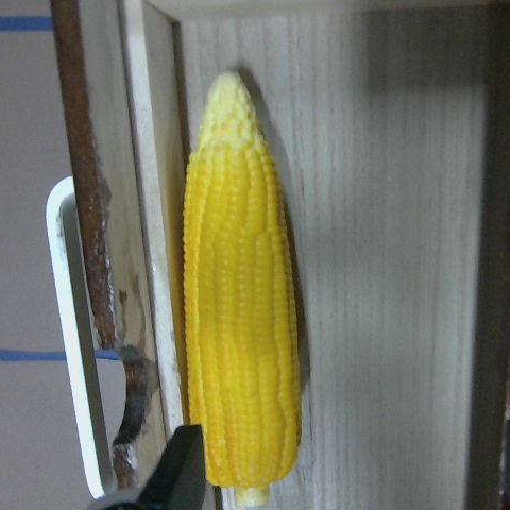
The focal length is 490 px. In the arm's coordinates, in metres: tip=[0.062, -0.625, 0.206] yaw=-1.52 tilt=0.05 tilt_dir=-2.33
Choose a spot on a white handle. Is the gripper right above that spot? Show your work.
White handle: at (62, 215)
Where the gripper would land: (331, 341)
Gap right in the image ≈ -0.116 m
Gap up in the image ≈ 0.070 m
Image right, in the arm's axes = (cos(yaw), sin(yaw)) = (cos(-1.52), sin(-1.52)) = (0.051, -0.999)
Image up, in the arm's axes = (-sin(yaw), cos(yaw)) = (0.999, 0.051)
Move = gap right × image right + gap up × image up = -0.116 × (0.051, -0.999) + 0.070 × (0.999, 0.051) = (0.064, 0.119) m
Target = tip + move = (0.062, -0.625) + (0.064, 0.119) = (0.126, -0.506) m
Distance to move = √(0.064² + 0.119²) = 0.135 m
Lined up (within 0.02 m)? 0.135 ≥ 0.02, so no
